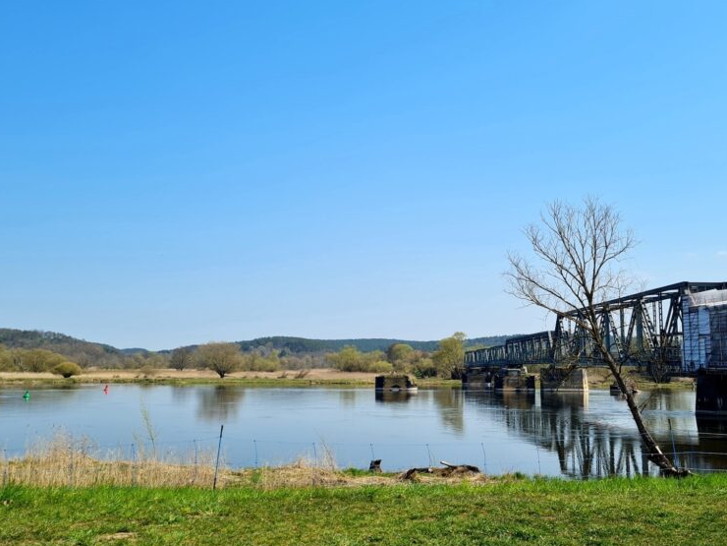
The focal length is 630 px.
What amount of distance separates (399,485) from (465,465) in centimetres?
765

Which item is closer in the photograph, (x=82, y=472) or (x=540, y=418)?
(x=82, y=472)

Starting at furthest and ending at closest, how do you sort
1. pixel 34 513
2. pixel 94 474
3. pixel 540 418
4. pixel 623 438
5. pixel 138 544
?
pixel 540 418, pixel 623 438, pixel 94 474, pixel 34 513, pixel 138 544

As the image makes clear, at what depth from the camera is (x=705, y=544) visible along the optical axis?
1139 centimetres

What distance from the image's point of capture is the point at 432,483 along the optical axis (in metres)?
22.6

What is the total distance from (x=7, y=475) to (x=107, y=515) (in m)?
7.89

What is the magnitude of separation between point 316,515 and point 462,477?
11.8m

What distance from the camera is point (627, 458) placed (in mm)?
42167

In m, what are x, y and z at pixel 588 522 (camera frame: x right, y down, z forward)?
(4.88, 5.39, 13.29)

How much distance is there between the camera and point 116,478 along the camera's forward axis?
21850 mm

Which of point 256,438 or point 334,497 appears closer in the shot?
point 334,497

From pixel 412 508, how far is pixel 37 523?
838cm

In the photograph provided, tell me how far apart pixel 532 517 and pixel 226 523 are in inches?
270

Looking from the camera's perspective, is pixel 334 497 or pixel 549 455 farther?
pixel 549 455

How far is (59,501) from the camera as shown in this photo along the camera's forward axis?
16.6 m

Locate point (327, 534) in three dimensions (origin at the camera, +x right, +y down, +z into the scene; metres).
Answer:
(-0.72, 5.38, 12.98)

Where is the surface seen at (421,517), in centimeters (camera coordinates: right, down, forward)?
(137, 565, 1442)

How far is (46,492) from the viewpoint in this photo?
17841mm

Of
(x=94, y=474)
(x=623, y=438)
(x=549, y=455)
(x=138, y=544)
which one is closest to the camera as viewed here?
(x=138, y=544)

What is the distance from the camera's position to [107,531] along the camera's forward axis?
1337 centimetres

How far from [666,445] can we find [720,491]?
3335cm

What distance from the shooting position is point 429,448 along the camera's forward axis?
45661 mm

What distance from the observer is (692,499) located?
15.9 metres
